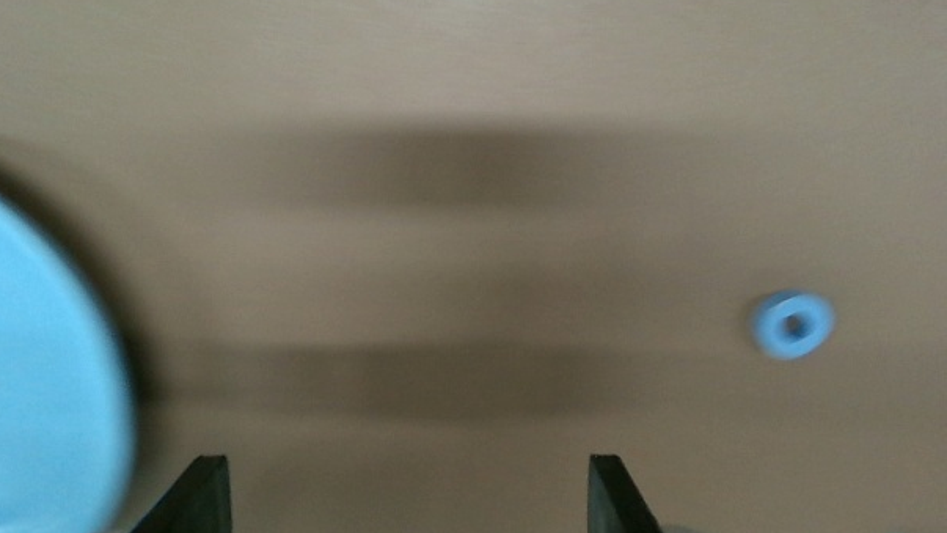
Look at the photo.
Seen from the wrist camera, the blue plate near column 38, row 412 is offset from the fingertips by 15 cm left.
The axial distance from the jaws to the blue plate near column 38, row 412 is 7 cm.
